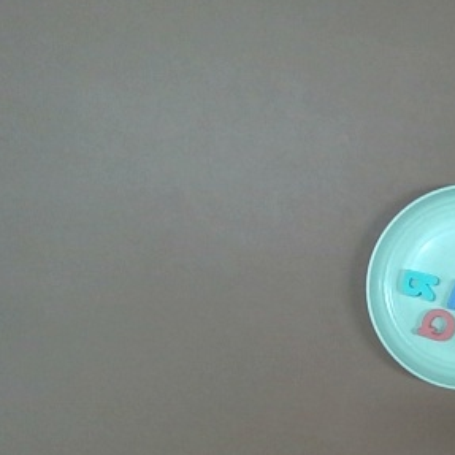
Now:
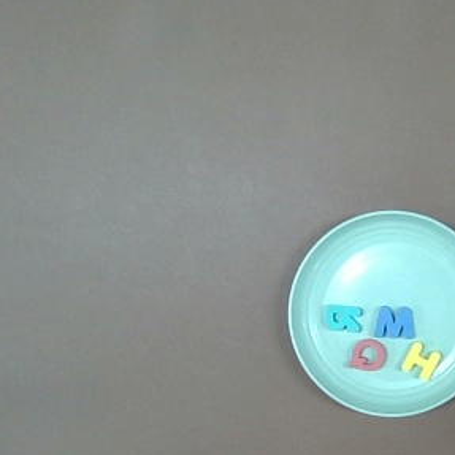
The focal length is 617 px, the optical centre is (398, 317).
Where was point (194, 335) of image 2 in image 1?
[267, 279]
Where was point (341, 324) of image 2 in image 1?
[416, 290]
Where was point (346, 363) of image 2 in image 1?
[414, 330]
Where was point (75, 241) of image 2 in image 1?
[163, 168]
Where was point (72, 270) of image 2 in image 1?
[155, 196]
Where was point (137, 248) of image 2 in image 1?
[224, 184]
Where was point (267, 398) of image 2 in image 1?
[330, 353]
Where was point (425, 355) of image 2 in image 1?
out of view
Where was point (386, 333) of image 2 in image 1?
out of view
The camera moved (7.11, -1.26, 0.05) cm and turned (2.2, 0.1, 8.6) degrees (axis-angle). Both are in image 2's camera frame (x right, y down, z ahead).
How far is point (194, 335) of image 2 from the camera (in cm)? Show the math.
Match in image 1: (267, 279)
Lens distortion: small
Without the rotation = (267, 279) rotated by (-2.2, -0.1, -8.6) degrees = (264, 323)
Shift in x = 264 - 194 = 70 px
Pixels from centre = 264 - 398 = -134 px
Depth = (focal length * move right - pixels from centre * move ahead) / shift = (617 * 7.11 - (-134) * 0.05) / 70 = (4386.87 - (-6.7)) / 70 = 4393.57 / 70 = 62.8 cm
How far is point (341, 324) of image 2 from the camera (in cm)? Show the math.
Match in image 1: (416, 290)
Lens distortion: small
Without the rotation = (416, 290) rotated by (-2.2, -0.1, -8.6) degrees = (412, 311)
Shift in x = 412 - 341 = 71 px
Pixels from centre = 412 - 398 = 14 px
Depth = (focal length * move right - pixels from centre * move ahead) / shift = (617 * 7.11 - 14 * 0.05) / 71 = (4386.87 - 0.7) / 71 = 4386.17 / 71 = 61.8 cm
